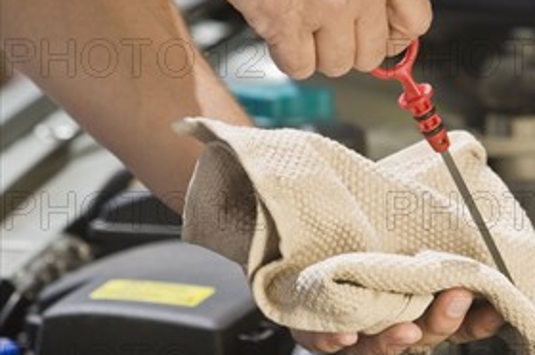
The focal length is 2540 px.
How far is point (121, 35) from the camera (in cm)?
179.9
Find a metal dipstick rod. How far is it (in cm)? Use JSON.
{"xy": [440, 146], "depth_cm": 160.9}
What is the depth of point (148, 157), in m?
1.772
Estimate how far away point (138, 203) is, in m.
2.085
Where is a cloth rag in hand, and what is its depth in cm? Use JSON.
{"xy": [365, 233], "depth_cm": 156.2}
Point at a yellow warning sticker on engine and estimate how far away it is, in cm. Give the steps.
Location: (153, 292)
Edges: (94, 291), (214, 292)
Size in pixels = √((214 - 94)² + (292 - 291)²) = 120 px
True size ≈ 8.7 cm
Distance from the camera = focal length · true size / size in pixels = 2540 · 8.7 / 120 = 184.2 cm
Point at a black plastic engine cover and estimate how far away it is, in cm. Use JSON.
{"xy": [161, 331], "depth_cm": 177.5}
